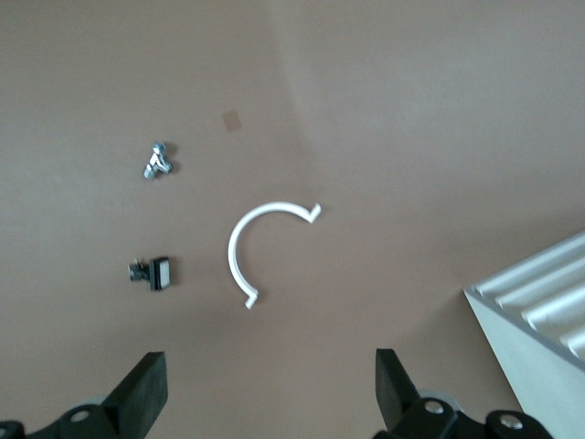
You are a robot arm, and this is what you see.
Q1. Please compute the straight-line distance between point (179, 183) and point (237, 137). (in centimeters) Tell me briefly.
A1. Around 11.8cm, point to point.

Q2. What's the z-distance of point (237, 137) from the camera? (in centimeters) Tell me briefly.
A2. About 55.6cm from the camera.

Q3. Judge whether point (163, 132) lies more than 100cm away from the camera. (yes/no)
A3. No

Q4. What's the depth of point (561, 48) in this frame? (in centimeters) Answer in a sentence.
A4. Its depth is about 53.7cm.

